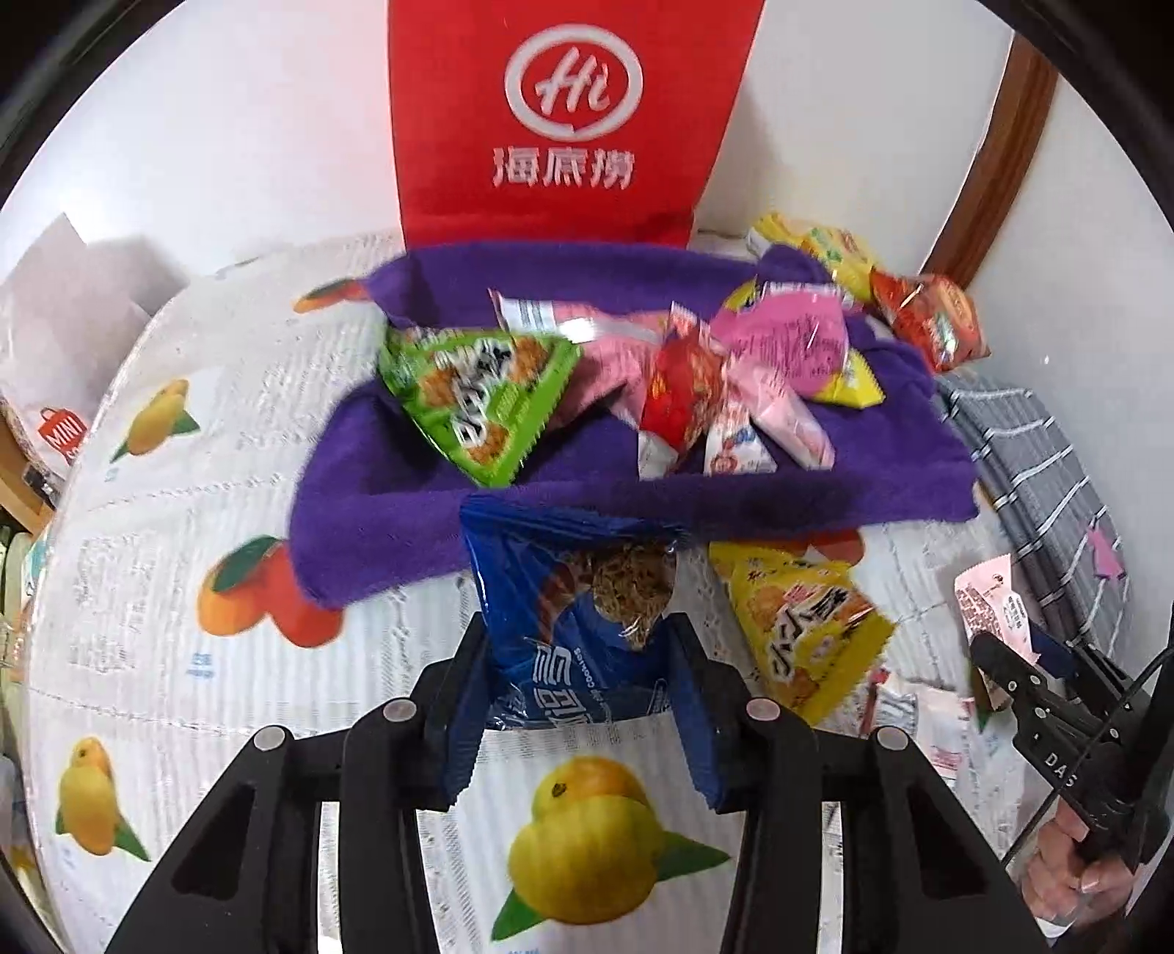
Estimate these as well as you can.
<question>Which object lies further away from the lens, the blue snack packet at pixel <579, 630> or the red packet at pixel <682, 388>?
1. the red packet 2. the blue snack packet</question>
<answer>1</answer>
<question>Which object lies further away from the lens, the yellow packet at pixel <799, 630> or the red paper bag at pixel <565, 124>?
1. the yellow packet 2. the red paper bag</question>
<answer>2</answer>
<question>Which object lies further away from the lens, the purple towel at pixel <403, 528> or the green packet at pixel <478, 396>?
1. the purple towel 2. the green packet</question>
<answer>2</answer>
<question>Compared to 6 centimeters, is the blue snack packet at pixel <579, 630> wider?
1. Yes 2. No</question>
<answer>2</answer>
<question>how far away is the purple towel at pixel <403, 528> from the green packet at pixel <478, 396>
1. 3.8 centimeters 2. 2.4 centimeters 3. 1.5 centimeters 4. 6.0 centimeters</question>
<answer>4</answer>
